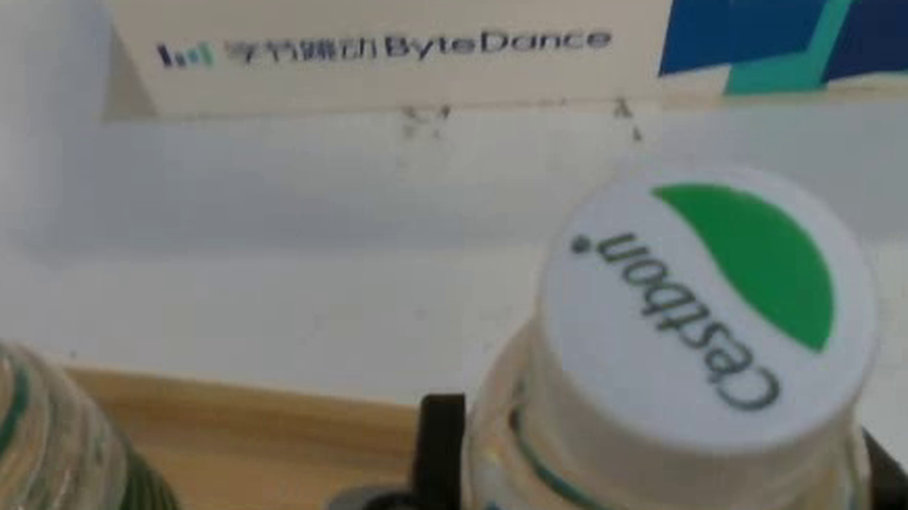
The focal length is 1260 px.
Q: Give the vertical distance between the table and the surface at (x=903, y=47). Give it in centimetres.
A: 2.7cm
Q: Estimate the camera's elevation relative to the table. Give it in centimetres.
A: 38.9cm
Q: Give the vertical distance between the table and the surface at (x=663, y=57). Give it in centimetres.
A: 2.7cm
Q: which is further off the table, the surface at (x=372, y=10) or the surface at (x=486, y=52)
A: The surface at (x=372, y=10)
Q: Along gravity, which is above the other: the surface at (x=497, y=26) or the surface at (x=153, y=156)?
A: The surface at (x=497, y=26)
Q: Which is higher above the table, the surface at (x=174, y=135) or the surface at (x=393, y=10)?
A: The surface at (x=393, y=10)
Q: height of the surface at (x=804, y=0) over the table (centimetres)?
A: 5.7cm
